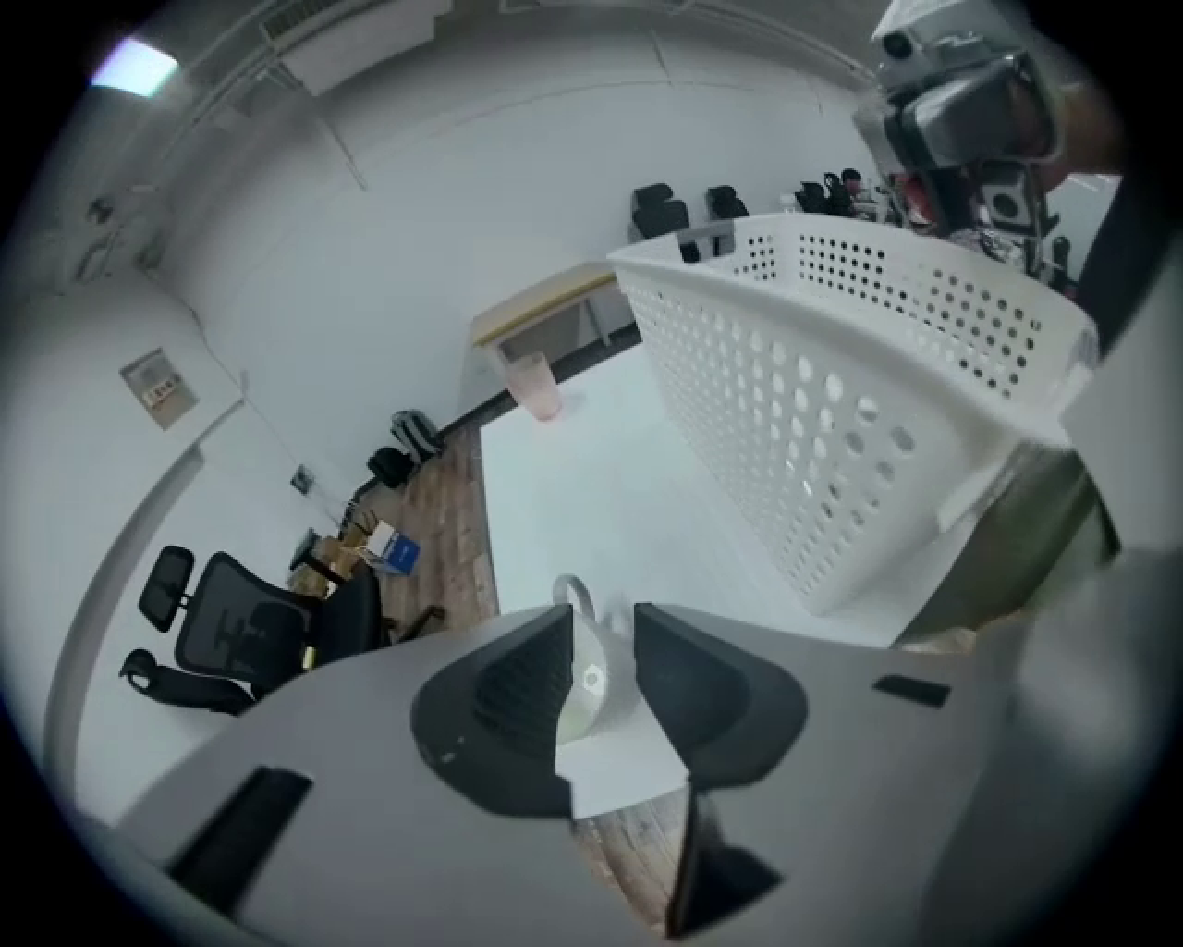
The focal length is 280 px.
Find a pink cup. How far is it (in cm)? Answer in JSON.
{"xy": [535, 385], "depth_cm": 41.9}
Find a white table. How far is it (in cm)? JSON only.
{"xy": [573, 498], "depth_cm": 34.6}
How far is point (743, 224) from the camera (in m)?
0.238
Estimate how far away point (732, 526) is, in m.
0.254
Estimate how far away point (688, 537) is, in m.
0.264
